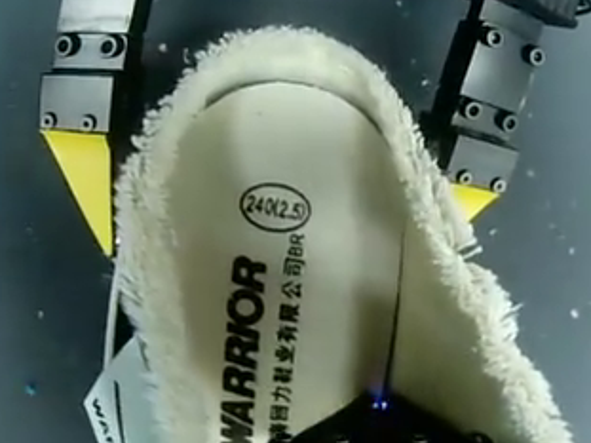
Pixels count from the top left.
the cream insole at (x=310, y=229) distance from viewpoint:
9.7 cm
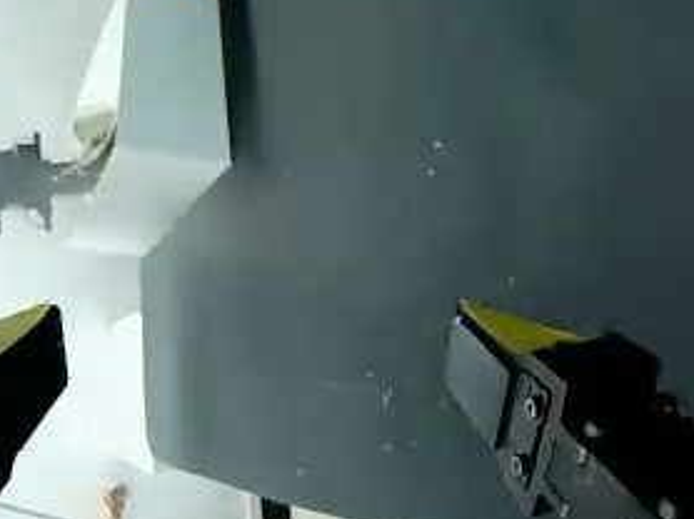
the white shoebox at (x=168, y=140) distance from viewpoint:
56.6 cm
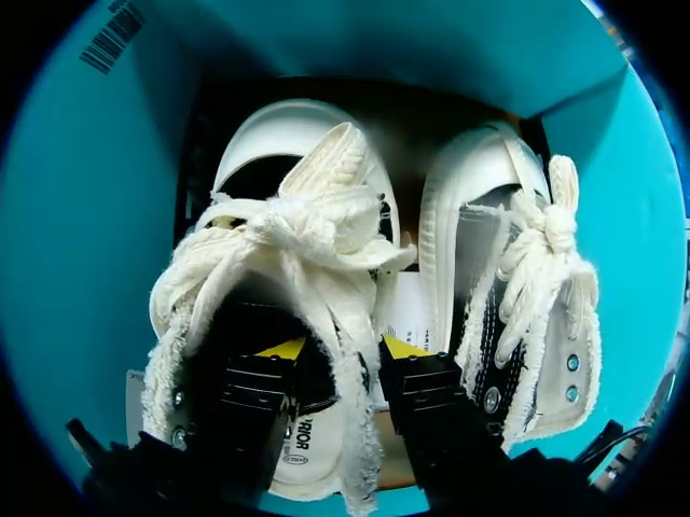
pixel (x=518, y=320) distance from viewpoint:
6.3 cm
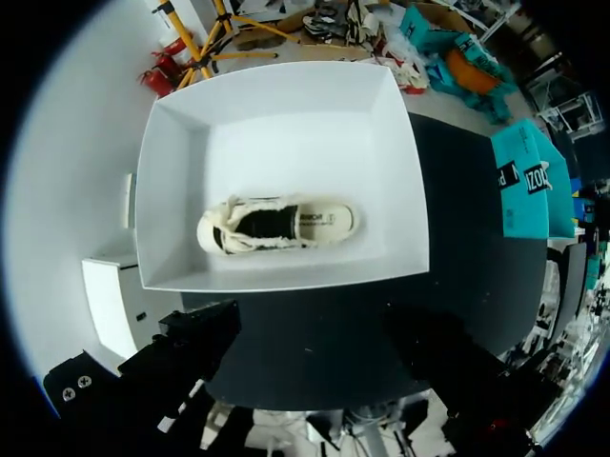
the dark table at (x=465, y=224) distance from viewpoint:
34.6 cm
